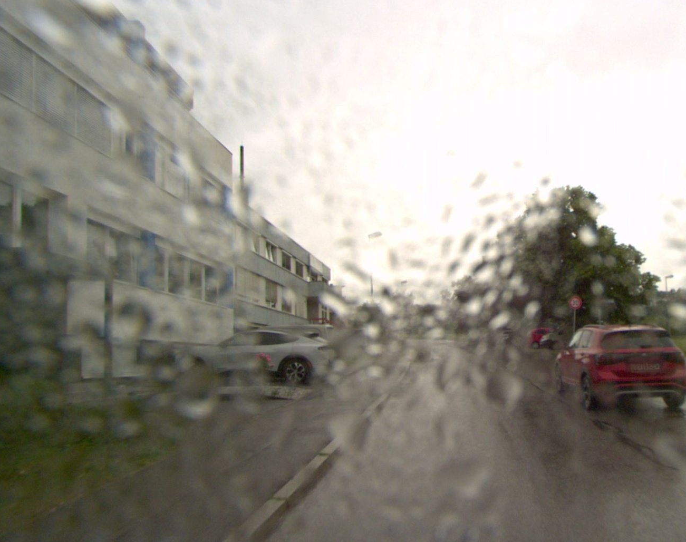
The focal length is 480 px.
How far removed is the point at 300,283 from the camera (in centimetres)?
4141

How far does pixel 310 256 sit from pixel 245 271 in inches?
535

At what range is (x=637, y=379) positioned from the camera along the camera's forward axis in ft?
20.5

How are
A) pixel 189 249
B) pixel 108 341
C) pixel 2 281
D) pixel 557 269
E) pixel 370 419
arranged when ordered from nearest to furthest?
1. pixel 370 419
2. pixel 2 281
3. pixel 108 341
4. pixel 189 249
5. pixel 557 269

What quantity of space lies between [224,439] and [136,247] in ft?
31.1

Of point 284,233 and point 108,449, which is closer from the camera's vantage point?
point 108,449

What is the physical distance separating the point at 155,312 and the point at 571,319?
62.0 ft

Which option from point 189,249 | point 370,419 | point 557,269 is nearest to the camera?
point 370,419

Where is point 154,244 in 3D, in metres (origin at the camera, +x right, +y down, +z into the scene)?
(-5.29, -0.66, 16.44)

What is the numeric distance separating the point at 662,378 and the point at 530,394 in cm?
537

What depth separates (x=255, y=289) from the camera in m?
32.8

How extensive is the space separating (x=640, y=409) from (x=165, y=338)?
45.6ft

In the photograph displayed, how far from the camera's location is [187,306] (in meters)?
17.6

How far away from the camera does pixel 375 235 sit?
93.5 feet

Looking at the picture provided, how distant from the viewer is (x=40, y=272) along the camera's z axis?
1077cm

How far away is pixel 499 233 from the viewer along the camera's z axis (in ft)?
131

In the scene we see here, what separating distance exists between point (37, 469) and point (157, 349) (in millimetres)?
10204

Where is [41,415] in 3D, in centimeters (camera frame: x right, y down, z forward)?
(-357, 184, 687)

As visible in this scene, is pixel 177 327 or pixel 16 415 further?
pixel 177 327

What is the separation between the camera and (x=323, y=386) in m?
14.5

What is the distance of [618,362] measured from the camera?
21.3ft

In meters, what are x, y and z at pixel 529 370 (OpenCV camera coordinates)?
(7.35, 3.83, 17.42)
